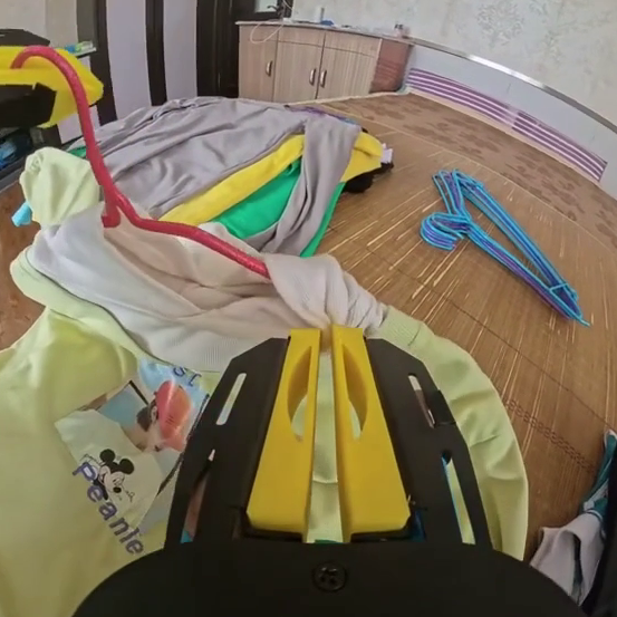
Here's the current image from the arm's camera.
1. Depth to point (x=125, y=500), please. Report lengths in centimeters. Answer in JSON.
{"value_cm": 25.0}
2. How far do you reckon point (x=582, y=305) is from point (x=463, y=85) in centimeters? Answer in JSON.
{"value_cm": 188.9}
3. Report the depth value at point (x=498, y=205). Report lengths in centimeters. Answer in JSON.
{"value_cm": 67.2}
